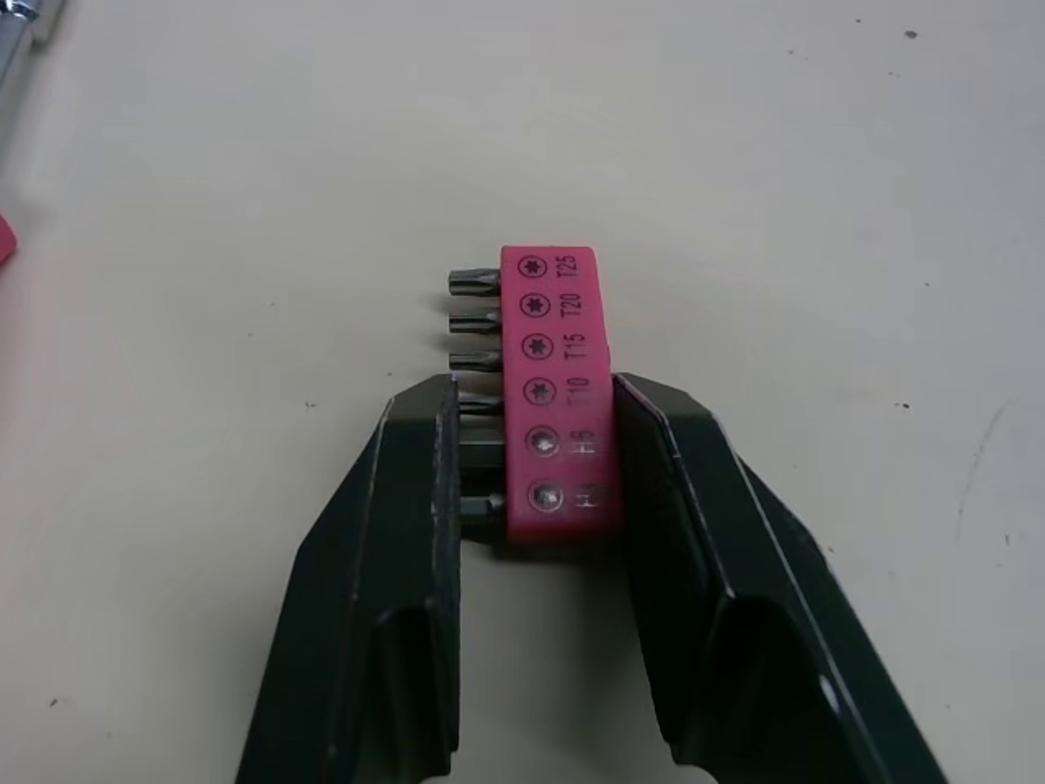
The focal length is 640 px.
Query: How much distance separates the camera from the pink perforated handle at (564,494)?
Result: The pink perforated handle at (564,494) has a depth from the camera of 84 mm.
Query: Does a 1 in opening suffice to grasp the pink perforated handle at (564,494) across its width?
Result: yes
